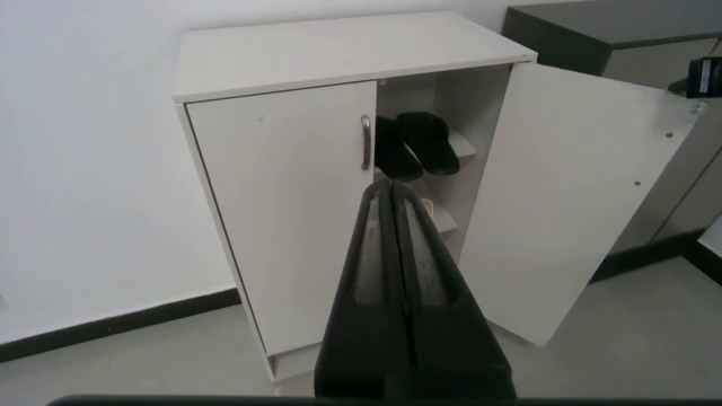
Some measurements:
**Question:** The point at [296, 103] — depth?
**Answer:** The distance from the camera to the point at [296, 103] comes out to 43.9 cm.

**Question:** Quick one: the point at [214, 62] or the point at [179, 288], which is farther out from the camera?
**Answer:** Of the point at [179, 288] and the point at [214, 62], the one sitting further away is the point at [179, 288].

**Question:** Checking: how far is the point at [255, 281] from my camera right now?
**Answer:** The camera is separated from the point at [255, 281] by 60.7 cm.

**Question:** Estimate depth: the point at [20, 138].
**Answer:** The range from the camera to the point at [20, 138] is 61.4 cm.

